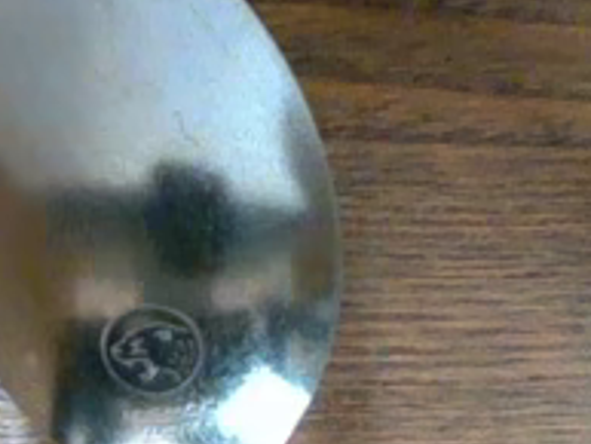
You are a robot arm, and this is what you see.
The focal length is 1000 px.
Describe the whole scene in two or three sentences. A shiny, silver-coloured object with a curved edge fills the left side of the view, with blurry dark and bright reflections on its surface. A circular emblem with what looks like an animal's head is marked near its lower part. Brown wood-grained material fills the right side.
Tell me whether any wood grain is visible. Yes, wood grain is visible.
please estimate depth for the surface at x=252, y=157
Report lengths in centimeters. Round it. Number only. 8
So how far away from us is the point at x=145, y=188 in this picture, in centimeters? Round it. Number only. 8
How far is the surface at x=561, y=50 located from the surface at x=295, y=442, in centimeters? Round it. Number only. 5
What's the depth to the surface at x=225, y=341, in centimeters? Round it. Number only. 8
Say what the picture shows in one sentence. The picture shows a close-up of a shiny, curved silver-coloured object bearing a round emblem, against a brown wood-grained surface.
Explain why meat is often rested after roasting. Resting helps the meat hold on to more of its juices when it is cut.
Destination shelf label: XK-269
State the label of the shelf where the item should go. The item should go to the shelf labelled XK-269.
